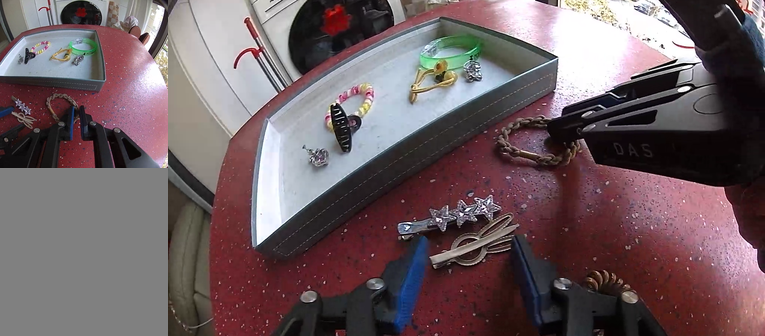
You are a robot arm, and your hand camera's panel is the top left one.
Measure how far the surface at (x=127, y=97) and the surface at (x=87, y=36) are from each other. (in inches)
8.9 inches
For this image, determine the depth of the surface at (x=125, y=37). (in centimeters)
30.2 centimeters
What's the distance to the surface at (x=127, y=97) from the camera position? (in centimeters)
14.5 centimeters
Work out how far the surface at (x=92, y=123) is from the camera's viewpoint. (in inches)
3.1 inches
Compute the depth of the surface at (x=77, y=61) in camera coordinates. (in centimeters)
17.1 centimeters
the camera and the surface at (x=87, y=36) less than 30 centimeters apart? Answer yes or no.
Yes
